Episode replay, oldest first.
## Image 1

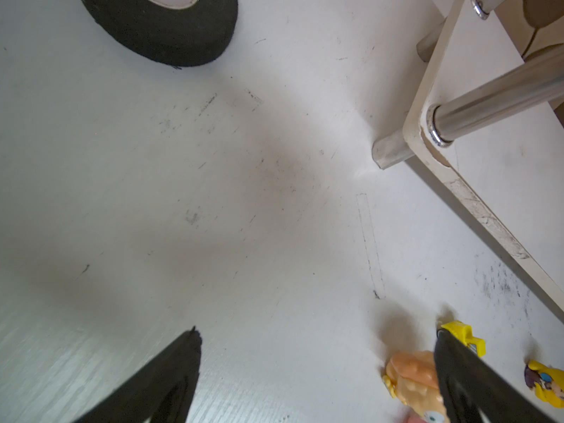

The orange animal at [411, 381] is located 118 mm from the end effector's fingertips.
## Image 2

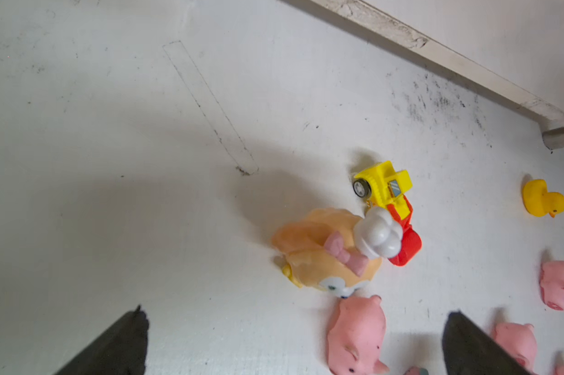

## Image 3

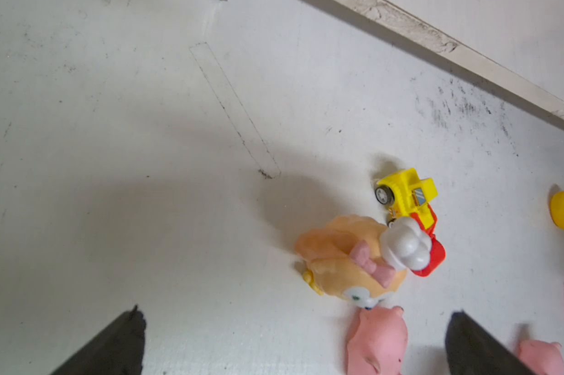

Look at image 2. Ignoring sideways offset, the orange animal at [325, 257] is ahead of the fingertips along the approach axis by 47 mm.
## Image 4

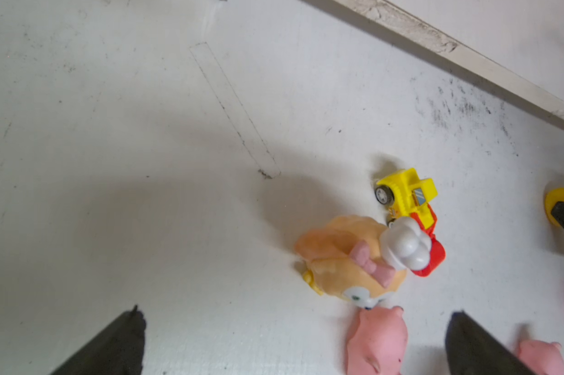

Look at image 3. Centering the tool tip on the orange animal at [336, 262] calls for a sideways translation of 19 mm to the right.
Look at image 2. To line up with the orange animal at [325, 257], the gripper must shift right.
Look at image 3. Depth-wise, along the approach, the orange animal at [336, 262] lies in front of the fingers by 45 mm.
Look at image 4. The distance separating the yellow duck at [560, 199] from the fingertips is 367 mm.
